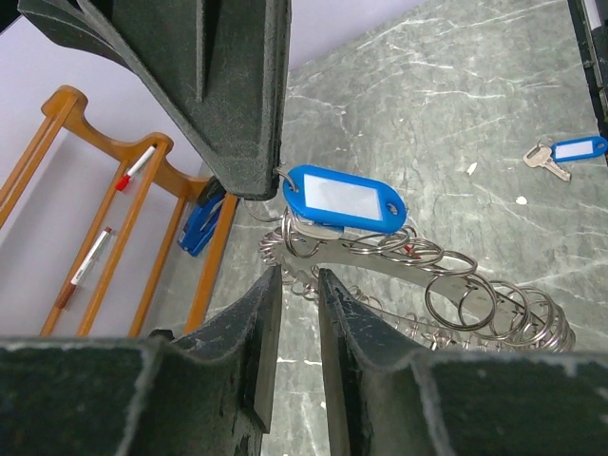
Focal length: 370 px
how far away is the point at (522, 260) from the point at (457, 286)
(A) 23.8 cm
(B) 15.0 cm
A
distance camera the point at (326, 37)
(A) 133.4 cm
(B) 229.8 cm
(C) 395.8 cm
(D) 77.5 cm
D
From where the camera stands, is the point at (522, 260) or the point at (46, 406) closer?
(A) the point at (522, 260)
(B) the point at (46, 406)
B
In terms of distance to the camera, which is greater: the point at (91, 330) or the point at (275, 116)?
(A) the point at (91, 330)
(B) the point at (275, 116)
A
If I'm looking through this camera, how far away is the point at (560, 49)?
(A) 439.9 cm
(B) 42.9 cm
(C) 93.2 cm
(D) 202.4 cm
B
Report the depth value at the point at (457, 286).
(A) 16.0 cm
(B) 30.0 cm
A
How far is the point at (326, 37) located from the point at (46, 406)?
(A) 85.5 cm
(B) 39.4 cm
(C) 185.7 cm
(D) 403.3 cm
A
